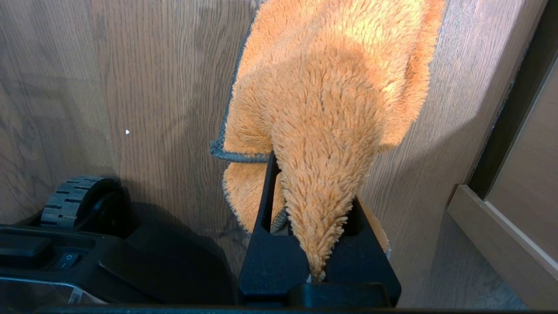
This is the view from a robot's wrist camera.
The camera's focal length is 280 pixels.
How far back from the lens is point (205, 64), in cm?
Approx. 41.2 cm.
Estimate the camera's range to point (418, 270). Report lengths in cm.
Approx. 55.9 cm.
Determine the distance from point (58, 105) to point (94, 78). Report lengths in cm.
Approx. 9.1 cm.
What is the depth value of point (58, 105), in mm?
Approx. 462 mm.
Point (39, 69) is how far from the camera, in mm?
Approx. 438 mm.
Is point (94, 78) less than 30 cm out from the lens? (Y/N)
N.
